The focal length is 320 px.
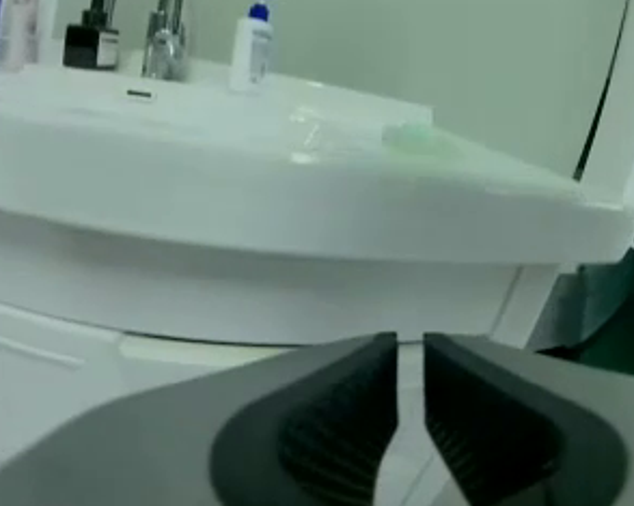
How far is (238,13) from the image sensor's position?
2.033 ft

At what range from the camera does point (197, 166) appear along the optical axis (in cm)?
13.2

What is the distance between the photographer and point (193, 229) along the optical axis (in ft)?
0.476

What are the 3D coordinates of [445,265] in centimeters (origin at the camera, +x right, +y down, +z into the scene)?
(8.6, 1.1, 21.2)

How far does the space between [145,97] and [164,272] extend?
377mm

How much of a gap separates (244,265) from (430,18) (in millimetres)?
782

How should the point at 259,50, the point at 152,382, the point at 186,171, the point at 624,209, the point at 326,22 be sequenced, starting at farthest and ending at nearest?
the point at 326,22 → the point at 259,50 → the point at 152,382 → the point at 624,209 → the point at 186,171

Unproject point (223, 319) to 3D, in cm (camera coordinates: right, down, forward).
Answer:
(-6.0, 4.3, 21.8)

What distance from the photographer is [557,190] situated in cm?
15.5

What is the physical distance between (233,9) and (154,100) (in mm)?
359

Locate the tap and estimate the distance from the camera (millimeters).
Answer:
[164, 33], 436 millimeters

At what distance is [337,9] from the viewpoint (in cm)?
62.1

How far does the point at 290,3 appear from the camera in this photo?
61.2cm

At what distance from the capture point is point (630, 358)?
20.37 inches

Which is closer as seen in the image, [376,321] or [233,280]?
[233,280]

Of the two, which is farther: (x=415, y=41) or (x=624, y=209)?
(x=415, y=41)

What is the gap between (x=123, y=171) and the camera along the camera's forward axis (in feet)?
0.427

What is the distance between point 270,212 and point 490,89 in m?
0.872
